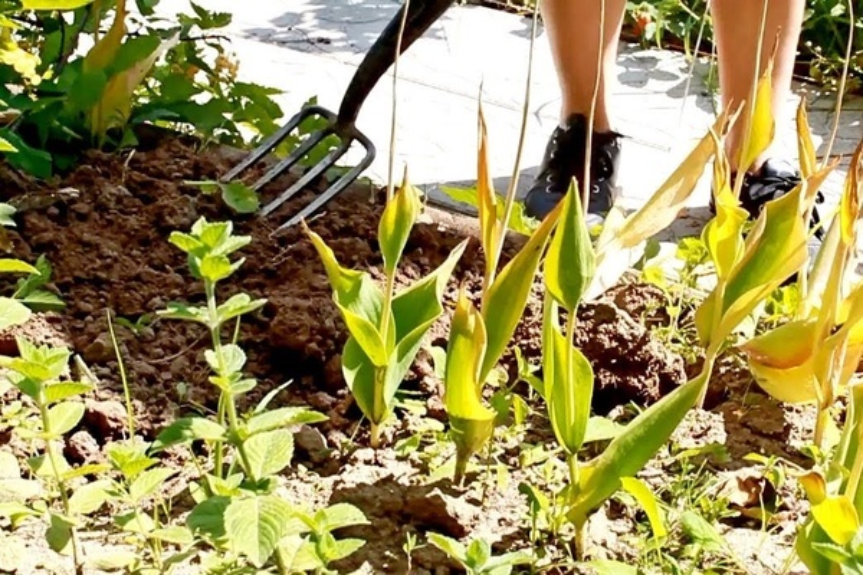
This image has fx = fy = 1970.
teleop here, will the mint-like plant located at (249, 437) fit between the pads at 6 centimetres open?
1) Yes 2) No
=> 2
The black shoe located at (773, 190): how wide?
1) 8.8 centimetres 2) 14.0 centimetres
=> 1
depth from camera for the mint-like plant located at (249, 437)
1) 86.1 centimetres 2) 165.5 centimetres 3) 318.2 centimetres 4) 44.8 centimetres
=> 2
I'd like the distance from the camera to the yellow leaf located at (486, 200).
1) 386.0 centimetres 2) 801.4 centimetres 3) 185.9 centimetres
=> 3
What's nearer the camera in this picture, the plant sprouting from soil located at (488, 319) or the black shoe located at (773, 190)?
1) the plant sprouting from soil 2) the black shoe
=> 1
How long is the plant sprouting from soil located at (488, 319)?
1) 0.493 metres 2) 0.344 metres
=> 2
